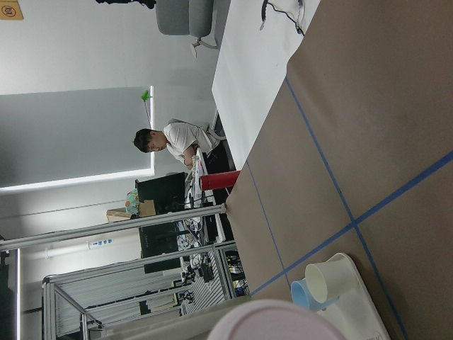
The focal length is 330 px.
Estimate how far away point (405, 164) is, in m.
0.510
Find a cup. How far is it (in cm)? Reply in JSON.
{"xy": [329, 279], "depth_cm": 62.4}
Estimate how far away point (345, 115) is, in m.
0.630
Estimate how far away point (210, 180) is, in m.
1.341
